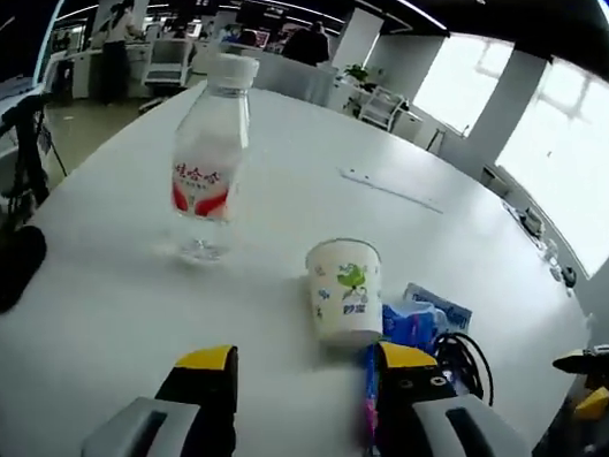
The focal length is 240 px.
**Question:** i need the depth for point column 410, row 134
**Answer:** 305 centimeters

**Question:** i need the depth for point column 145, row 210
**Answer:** 23 centimeters

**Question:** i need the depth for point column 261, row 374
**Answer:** 16 centimeters

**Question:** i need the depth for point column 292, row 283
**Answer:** 23 centimeters

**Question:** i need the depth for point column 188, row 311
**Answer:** 17 centimeters

